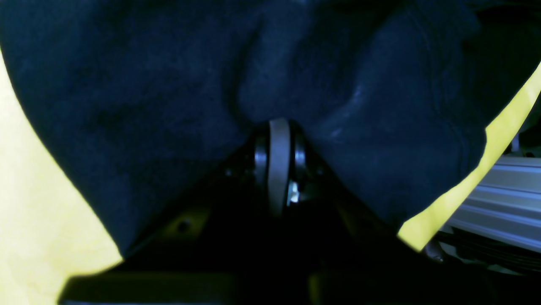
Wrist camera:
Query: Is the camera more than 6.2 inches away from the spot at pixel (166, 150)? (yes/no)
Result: No
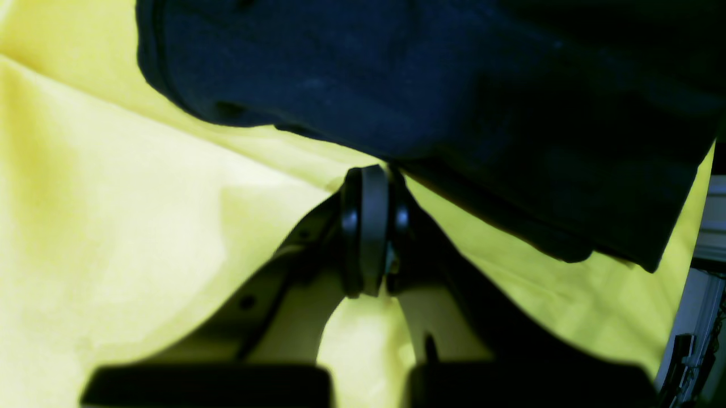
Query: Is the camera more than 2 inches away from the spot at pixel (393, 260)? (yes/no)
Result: Yes
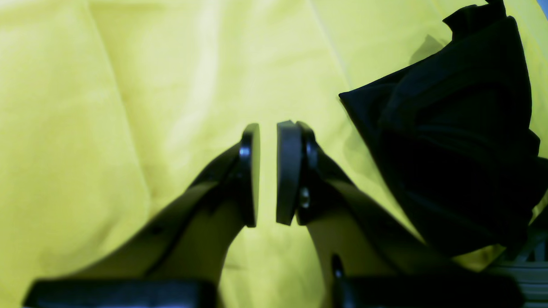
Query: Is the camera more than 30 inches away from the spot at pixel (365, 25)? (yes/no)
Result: No
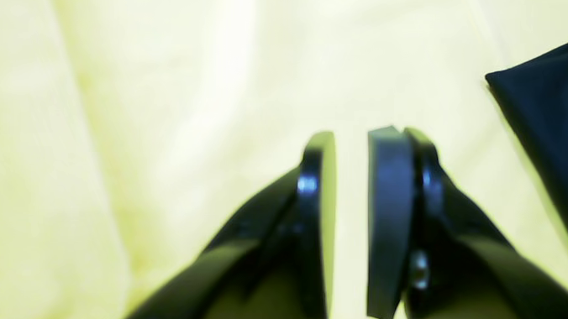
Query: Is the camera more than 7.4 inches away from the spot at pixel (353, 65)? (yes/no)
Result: Yes
